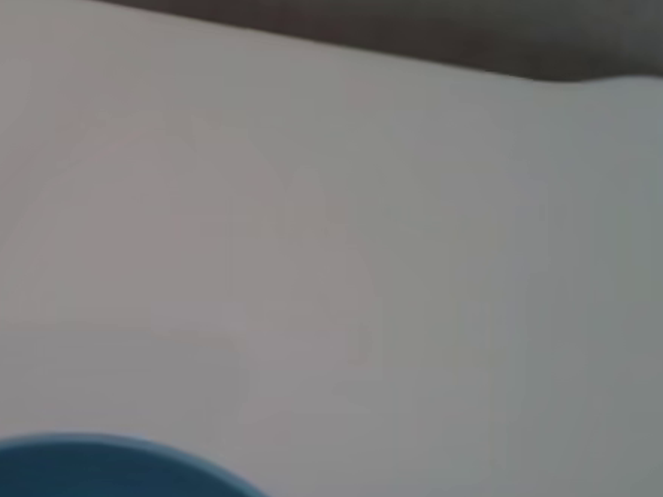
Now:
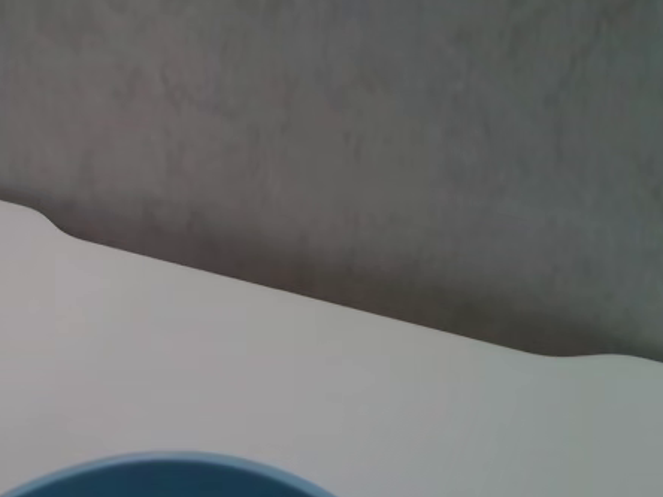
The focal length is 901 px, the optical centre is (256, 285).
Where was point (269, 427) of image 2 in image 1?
[255, 179]
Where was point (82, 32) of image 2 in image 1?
out of view
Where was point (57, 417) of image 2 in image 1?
[21, 179]
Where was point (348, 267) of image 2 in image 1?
[337, 1]
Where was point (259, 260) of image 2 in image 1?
[236, 0]
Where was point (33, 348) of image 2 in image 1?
out of view
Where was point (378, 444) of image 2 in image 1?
[374, 189]
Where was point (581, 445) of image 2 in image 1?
[596, 177]
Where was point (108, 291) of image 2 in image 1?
[68, 43]
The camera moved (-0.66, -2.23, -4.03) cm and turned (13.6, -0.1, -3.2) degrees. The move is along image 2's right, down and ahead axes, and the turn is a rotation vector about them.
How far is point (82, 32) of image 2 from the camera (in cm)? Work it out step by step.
Same point in image 1: out of view, so can't triangulate
Estimated depth: about 57.5 cm
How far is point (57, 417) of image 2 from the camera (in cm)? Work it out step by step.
Same point in image 1: (21, 179)
Lens distortion: small
With the camera's turn undone = (21, 179) rotated by (-13.6, 0.1, 3.2) degrees = (23, 381)
Shift in y = 381 - 417 = -36 px
Pixels from centre = 381 - 285 = 96 px
Depth = (focal length * move down - pixels from centre * move ahead) / shift = (901 * (-2.23) - 96 * (-4.03)) / (-36) = (-2009.23 - (-386.88)) / (-36) = -1622.35 / (-36) = 45.1 cm
